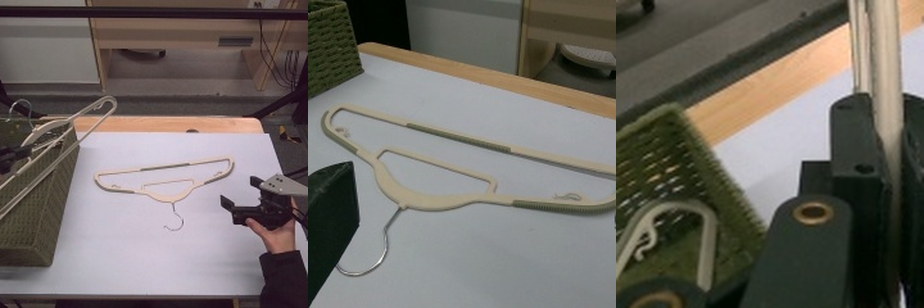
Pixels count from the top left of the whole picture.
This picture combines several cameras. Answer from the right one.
### Depth estimate for point x=868, y=146, please. Use cm. Round it. Spell it out.
nine centimetres

### Based on this photo, what's the distance between point x=669, y=141 and point x=891, y=279? Use cm. Round it. Spell it out.
thirty-one centimetres

### From this vantage point, how far off is point x=723, y=225? Use cm. Round it. Spell it out.
forty-three centimetres

### From the camera, how far is point x=719, y=3? Use cm. Round it. Spell it out.
one hundred eighty-seven centimetres

### Please compute the straight-line distance between point x=664, y=225 and point x=719, y=3. Use cm. Round it. Spell it out.
one hundred fifty-eight centimetres

### What's the depth of point x=664, y=225 in this frame? Use cm. Round it. Spell it out.
forty-three centimetres

### between point x=757, y=184 and point x=891, y=279 which is further from camera
point x=757, y=184

### Is the camera more than 80 centimetres away from point x=669, y=141?
no

